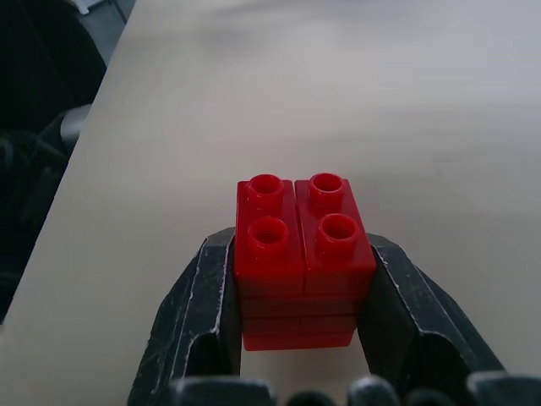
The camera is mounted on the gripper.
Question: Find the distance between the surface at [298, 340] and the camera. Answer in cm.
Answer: 8.5 centimeters

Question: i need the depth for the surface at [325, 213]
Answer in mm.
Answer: 79 millimeters

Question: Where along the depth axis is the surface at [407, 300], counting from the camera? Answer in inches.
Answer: 2.4 inches

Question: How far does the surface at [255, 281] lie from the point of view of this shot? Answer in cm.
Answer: 6.9 centimeters

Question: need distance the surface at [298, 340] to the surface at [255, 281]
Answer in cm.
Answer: 2.6 centimeters

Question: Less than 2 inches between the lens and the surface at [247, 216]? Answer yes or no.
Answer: No

